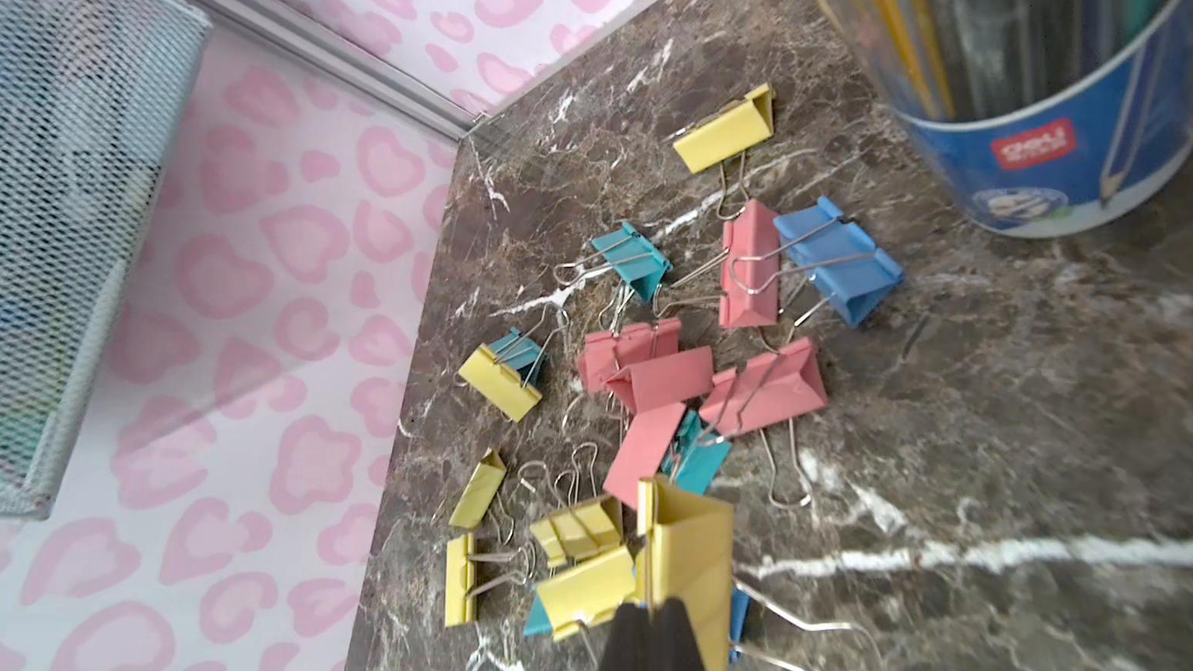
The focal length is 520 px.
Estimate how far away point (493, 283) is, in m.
0.444
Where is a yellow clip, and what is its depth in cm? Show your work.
Location: (490, 377)
Endpoints: (469, 357), (530, 409)
Size in the image = √((530 - 469)² + (409 - 357)²) = 80 px
True size ≈ 5.0 cm
Depth = focal length · true size / size in the image = 520 · 5.0 / 80 = 32.5 cm
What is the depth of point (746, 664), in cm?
20.7
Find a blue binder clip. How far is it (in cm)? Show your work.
Location: (854, 274)
Endpoints: (781, 239), (864, 319)
Size in the image = √((864 - 781)² + (319 - 239)²) = 115 px
True size ≈ 4.5 cm
Depth = focal length · true size / size in the image = 520 · 4.5 / 115 = 20.3 cm
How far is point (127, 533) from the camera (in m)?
0.431
